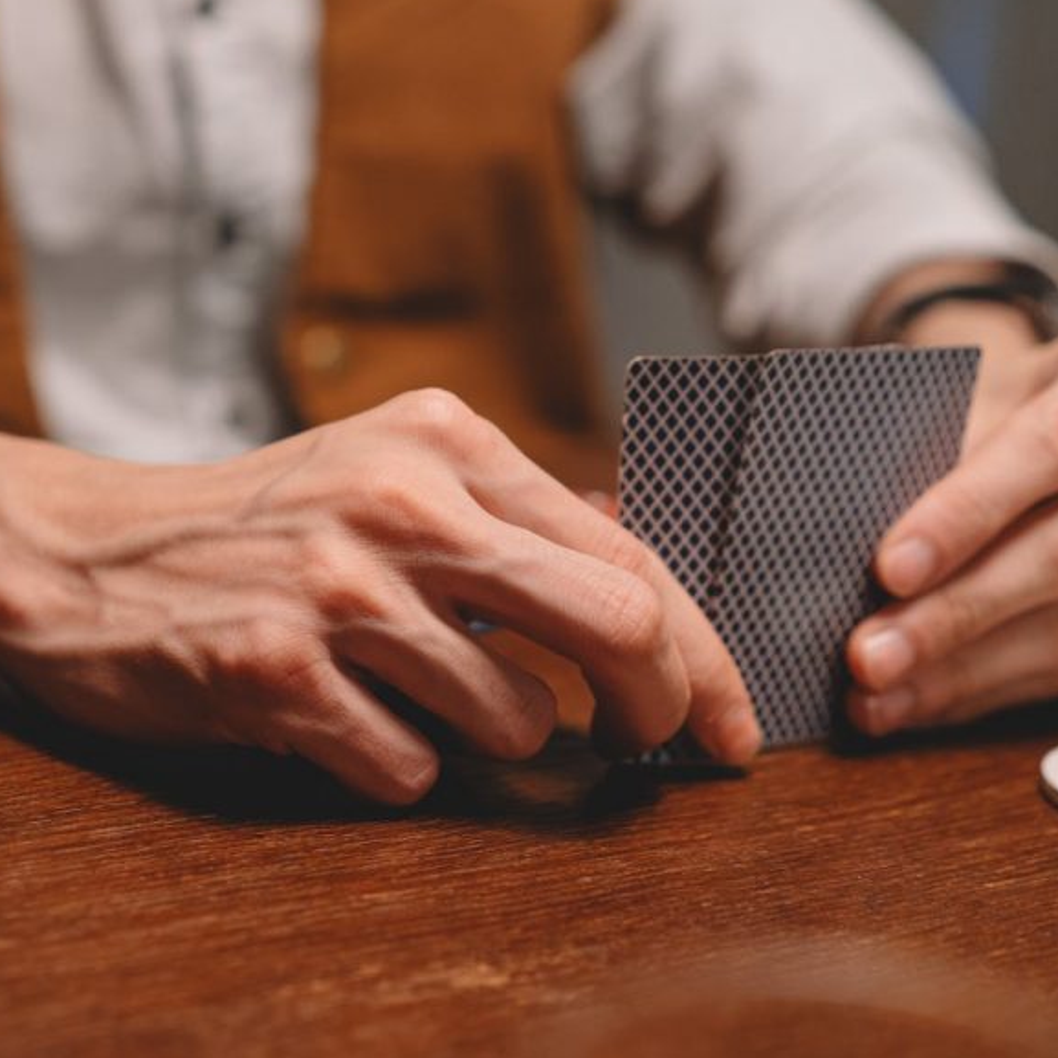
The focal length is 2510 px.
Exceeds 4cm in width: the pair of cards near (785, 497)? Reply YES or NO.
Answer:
YES
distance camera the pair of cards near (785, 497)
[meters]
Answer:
0.572m
